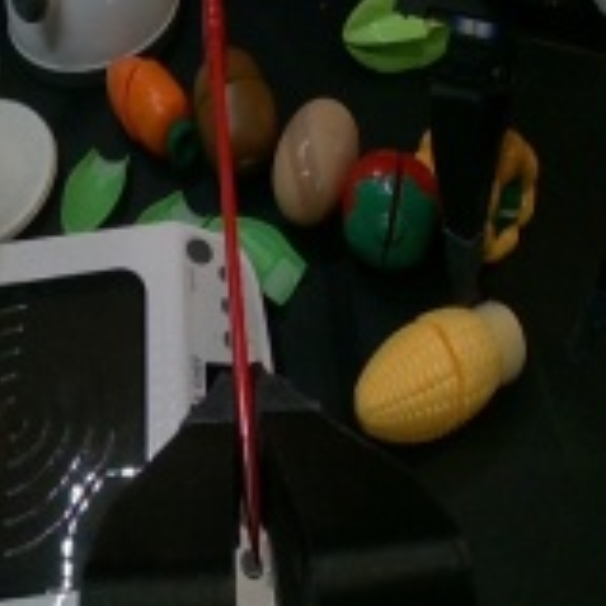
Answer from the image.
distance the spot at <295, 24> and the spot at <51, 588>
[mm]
Roughly 333 millimeters.
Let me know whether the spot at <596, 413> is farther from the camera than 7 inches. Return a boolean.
True
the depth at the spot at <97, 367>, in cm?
Roughly 25.3 centimeters.
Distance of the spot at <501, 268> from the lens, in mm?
Roughly 331 millimeters.
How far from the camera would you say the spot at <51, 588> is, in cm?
Roughly 20.9 centimeters.
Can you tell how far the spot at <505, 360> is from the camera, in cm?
Roughly 27.2 centimeters.
